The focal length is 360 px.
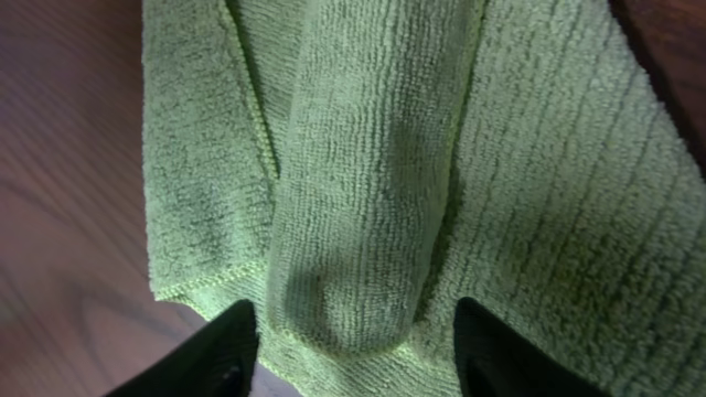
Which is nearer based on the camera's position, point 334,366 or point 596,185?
point 596,185

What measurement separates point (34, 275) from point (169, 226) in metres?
0.14

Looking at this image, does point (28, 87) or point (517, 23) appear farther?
point (28, 87)

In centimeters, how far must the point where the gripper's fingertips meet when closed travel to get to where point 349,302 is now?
0.7

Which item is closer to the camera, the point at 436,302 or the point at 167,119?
the point at 436,302

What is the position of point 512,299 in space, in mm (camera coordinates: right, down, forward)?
(47, 30, 104)

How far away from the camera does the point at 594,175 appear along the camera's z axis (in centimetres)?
9.2

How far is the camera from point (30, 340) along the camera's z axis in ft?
0.73

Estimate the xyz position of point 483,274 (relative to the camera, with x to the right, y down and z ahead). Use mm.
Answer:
(40, 23, 107)

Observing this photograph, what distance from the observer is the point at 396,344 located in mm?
107

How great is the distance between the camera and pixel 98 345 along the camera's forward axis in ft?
0.64

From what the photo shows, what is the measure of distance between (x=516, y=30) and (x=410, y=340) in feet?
0.32

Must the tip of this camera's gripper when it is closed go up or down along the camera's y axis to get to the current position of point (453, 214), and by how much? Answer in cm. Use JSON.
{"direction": "up", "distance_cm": 3.0}

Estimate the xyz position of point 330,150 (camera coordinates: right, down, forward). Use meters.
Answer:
(-0.005, -0.012, 0.092)

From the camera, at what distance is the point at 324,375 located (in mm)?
133

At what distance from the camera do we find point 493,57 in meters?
0.10

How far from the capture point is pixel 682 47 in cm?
8.9

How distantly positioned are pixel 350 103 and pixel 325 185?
2.2cm

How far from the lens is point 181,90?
0.440 feet

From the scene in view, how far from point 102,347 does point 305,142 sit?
0.19m

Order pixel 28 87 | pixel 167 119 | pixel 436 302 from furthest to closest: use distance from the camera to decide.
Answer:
pixel 28 87 → pixel 167 119 → pixel 436 302

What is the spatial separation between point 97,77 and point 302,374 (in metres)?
0.17

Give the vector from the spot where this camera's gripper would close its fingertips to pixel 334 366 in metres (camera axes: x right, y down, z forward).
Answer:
(-0.005, 0.027, 0.035)

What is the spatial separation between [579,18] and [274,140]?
0.10m

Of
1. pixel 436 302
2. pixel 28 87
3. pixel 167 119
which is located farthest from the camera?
pixel 28 87

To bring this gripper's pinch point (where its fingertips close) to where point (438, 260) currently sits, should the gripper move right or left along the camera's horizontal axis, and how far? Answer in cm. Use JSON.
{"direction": "right", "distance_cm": 2.8}

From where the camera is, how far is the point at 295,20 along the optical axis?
0.408 feet
